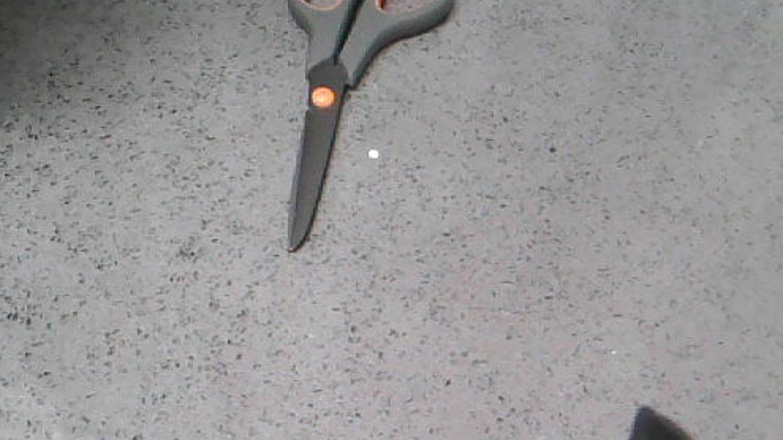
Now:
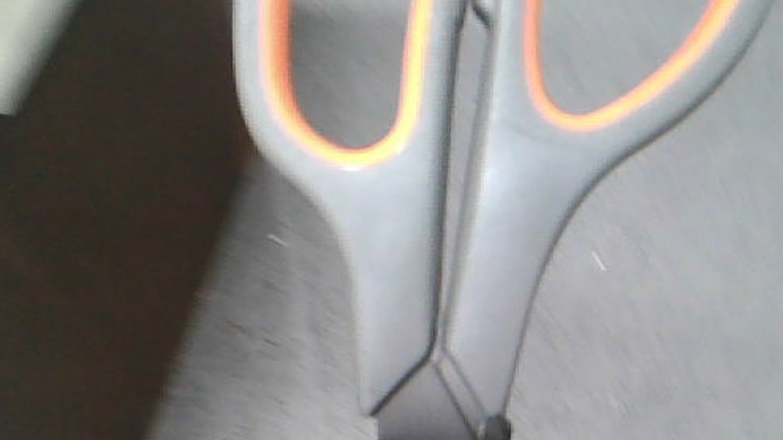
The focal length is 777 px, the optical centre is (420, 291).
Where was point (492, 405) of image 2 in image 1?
moved
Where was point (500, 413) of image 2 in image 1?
moved
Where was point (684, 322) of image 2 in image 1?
out of view
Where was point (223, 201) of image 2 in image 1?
out of view
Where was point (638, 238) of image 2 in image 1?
out of view
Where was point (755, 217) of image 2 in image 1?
out of view
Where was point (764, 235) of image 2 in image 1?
out of view
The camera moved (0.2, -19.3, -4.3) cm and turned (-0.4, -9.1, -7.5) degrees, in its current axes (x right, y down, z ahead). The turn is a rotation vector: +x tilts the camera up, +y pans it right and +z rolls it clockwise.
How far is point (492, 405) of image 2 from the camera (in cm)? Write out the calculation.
In image 1: it moved, so can't triangulate
Depth: about 11.1 cm
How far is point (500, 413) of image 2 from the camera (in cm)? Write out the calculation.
In image 1: it moved, so can't triangulate
Depth: about 11.2 cm
